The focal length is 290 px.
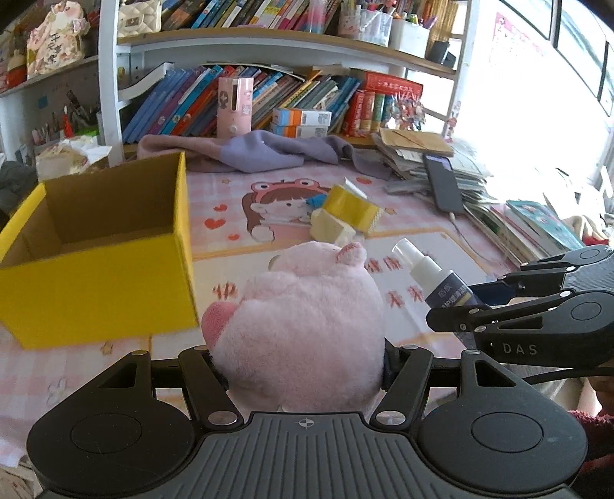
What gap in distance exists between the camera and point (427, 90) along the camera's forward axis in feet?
2.691

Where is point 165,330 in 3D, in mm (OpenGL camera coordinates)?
(-145, -66, -259)

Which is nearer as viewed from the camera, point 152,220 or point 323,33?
point 152,220

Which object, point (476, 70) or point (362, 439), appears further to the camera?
point (476, 70)

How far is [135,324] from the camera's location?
23.8cm

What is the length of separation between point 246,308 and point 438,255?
0.414 m

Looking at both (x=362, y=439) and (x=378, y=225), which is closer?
(x=362, y=439)

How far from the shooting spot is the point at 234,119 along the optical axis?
582mm

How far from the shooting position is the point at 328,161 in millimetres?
668

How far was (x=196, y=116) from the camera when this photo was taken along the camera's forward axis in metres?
0.613

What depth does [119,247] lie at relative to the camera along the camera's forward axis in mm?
183

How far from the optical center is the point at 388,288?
36.1 cm

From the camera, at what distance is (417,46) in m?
0.558

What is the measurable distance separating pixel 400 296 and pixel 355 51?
656 millimetres

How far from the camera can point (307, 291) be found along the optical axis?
0.353ft

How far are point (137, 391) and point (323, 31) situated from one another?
0.782 meters

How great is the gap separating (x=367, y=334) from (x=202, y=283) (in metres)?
0.272

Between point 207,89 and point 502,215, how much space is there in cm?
74.4

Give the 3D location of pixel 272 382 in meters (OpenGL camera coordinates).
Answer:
(-0.012, -0.039, -0.089)

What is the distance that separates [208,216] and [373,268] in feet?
0.887

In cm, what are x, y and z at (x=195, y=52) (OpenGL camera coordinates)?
(-33.4, 63.0, -62.5)

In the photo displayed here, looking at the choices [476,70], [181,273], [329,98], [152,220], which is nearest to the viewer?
[181,273]

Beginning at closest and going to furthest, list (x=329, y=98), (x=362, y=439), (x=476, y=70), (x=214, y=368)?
(x=362, y=439) → (x=214, y=368) → (x=329, y=98) → (x=476, y=70)
